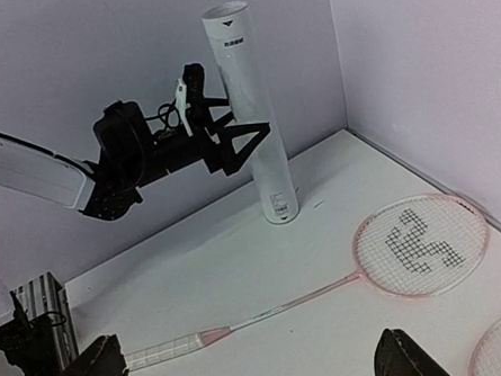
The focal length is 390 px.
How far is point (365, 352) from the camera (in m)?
0.472
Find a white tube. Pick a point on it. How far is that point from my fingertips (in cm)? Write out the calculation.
Where the fingertips would meet: at (248, 357), depth ≈ 9.3 cm
White tube: at (227, 25), depth ≈ 47.8 cm
Forward = object depth - fingertip depth = 47.8 - 9.3 = 38.5 cm
Right of the fingertips ≈ -2.9 cm
Down from the fingertips ≈ -22.6 cm
Total distance = sqrt(forward^2 + right^2 + down^2) = sqrt(38.5^2 + (-2.9)^2 + (-22.6)^2) = 44.7 cm
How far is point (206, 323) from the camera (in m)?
0.572
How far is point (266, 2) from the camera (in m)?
0.666
